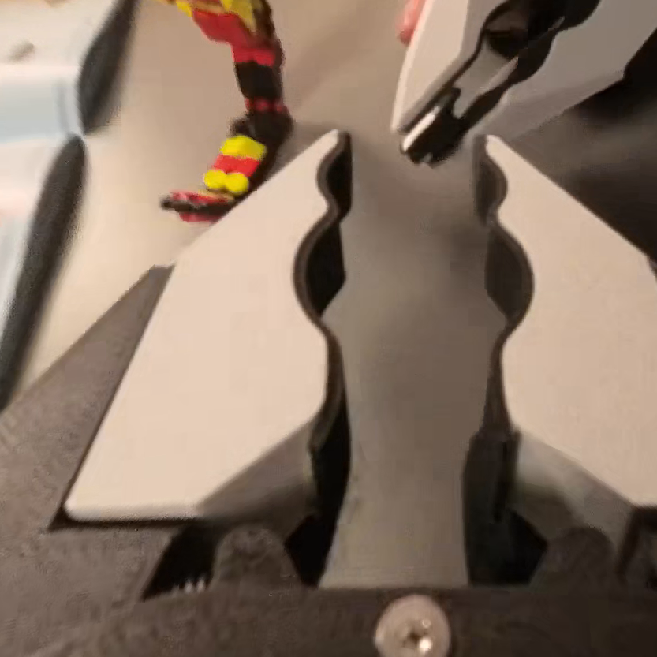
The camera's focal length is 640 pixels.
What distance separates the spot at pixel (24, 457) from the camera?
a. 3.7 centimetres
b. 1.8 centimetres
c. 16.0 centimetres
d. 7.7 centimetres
d
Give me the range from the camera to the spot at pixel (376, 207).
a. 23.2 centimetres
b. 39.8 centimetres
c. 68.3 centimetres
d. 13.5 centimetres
a
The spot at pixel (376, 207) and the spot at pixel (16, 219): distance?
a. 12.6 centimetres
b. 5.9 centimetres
a
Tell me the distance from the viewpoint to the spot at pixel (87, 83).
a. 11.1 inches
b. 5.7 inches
a
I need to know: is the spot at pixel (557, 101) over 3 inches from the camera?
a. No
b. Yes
b
